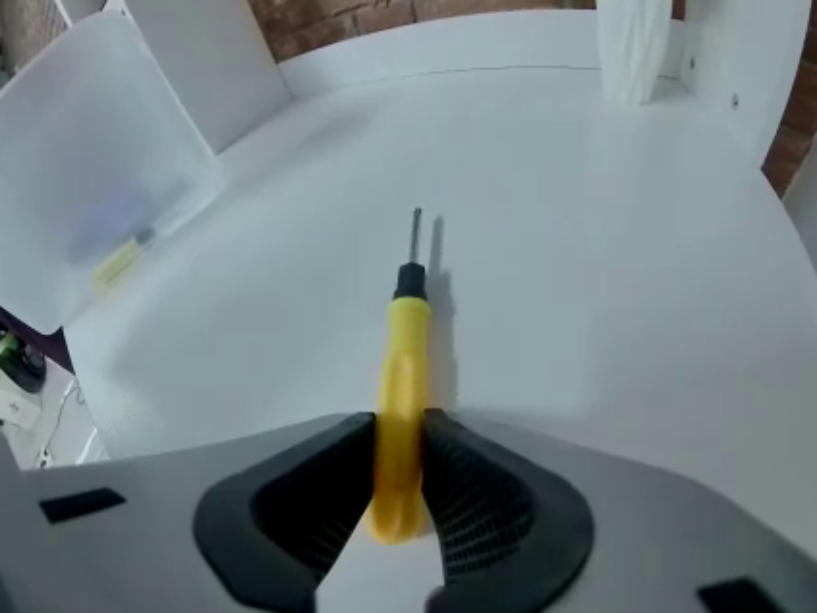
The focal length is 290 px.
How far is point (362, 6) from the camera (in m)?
0.43
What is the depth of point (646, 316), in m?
0.11
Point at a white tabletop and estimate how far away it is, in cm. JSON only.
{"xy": [630, 292], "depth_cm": 12.3}
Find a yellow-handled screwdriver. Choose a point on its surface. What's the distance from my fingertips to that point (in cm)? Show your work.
Where the fingertips would meet: at (381, 408), depth ≈ 10.7 cm
Yellow-handled screwdriver: at (404, 350), depth ≈ 12.1 cm
Forward = object depth - fingertip depth = 12.1 - 10.7 = 1.4 cm
Right of the fingertips ≈ 0.9 cm
Down from the fingertips ≈ -1.9 cm
Distance = √(forward² + right² + down²) = √(1.4² + 0.9² + (-1.9)²) = 2.5 cm
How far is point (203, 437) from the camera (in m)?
0.13
